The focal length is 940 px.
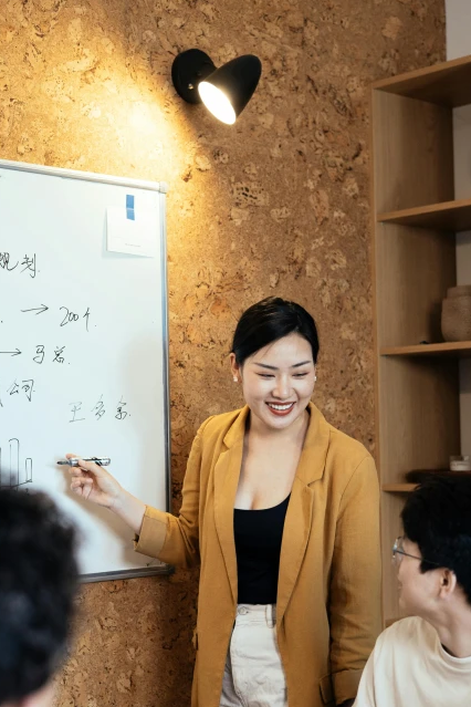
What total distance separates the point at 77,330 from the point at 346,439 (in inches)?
28.2

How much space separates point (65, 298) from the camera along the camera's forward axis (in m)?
2.32

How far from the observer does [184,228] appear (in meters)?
2.62

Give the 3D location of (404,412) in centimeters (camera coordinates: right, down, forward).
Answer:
(57, 20, 318)

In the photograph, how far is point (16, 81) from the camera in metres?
2.28

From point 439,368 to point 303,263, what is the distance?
2.30ft

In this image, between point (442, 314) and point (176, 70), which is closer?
point (176, 70)

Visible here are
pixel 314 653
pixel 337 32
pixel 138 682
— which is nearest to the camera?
pixel 314 653

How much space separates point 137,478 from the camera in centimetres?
244

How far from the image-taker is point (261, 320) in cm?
217

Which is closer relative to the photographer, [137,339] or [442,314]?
[137,339]

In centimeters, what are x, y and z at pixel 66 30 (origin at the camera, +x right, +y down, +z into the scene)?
(-43, -81, 239)

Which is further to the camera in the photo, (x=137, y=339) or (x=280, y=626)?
(x=137, y=339)

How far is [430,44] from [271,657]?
7.41 feet

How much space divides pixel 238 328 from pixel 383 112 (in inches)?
50.2

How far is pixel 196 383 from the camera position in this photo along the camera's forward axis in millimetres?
2621

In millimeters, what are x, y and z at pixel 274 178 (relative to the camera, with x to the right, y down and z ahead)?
(119, -529, 2862)

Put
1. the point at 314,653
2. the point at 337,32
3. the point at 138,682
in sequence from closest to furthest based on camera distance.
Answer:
the point at 314,653
the point at 138,682
the point at 337,32

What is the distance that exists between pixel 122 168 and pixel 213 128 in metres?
0.36

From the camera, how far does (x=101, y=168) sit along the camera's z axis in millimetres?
2436

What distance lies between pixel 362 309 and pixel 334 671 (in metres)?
1.33

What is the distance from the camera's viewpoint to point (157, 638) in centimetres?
248

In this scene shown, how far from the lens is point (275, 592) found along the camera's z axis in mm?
2117
